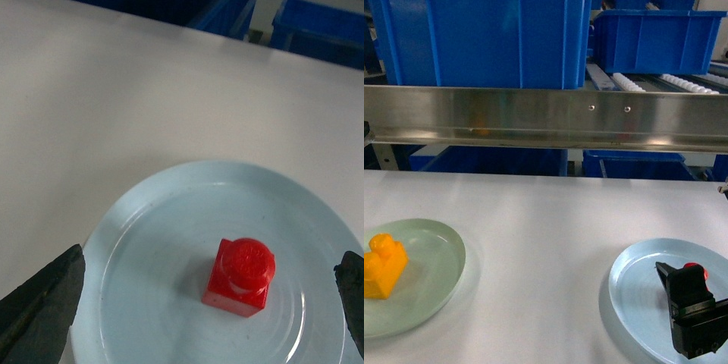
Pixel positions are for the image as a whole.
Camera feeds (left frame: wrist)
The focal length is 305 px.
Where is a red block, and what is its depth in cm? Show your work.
Location: (241, 275)
Endpoints: (213, 266), (269, 284)
Apparent span = sqrt((269 - 213)**2 + (284 - 266)**2) = 59 px
Physical span ~ 3.1 cm
Distance = focal length * physical span / apparent span = 305 * 3.1 / 59 = 16.0 cm
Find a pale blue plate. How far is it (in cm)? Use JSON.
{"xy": [156, 250], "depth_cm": 21.0}
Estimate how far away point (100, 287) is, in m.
0.193
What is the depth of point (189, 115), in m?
0.286
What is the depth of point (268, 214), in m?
0.227
